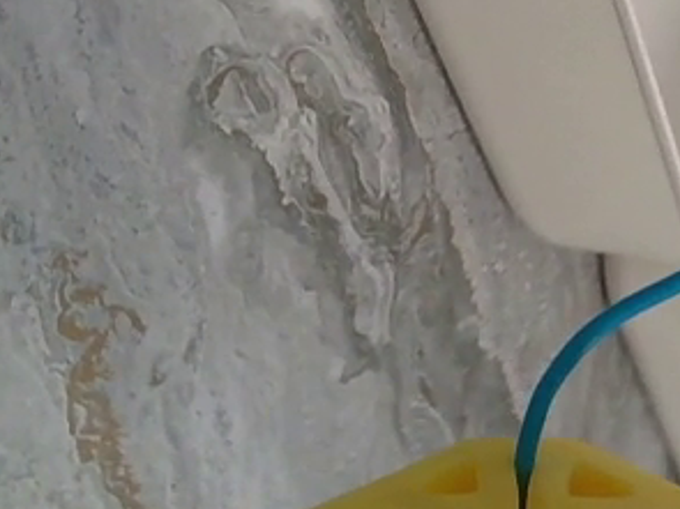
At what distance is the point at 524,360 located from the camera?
34.1cm

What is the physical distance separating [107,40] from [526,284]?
0.634 feet

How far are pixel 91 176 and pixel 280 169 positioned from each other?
0.176 feet

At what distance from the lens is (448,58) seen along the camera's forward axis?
27.1 centimetres

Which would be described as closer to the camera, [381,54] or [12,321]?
[12,321]

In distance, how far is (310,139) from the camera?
0.805ft

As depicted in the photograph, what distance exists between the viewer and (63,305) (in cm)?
19.6

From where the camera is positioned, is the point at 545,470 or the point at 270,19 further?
the point at 270,19

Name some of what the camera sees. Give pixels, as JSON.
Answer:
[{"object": "long blue cable", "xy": [561, 362]}]

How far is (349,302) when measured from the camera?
0.26 meters

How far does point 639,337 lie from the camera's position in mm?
383

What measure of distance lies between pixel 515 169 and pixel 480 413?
87 millimetres

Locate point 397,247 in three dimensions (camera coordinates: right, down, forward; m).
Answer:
(0.018, -0.002, 0.277)

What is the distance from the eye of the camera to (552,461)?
84 mm

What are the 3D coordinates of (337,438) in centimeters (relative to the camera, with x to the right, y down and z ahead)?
(0.0, 5.1, 26.3)

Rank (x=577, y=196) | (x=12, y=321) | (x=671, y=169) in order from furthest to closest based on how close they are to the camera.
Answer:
(x=577, y=196)
(x=671, y=169)
(x=12, y=321)

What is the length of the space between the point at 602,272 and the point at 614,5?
0.19 m

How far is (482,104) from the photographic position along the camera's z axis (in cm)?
27.7
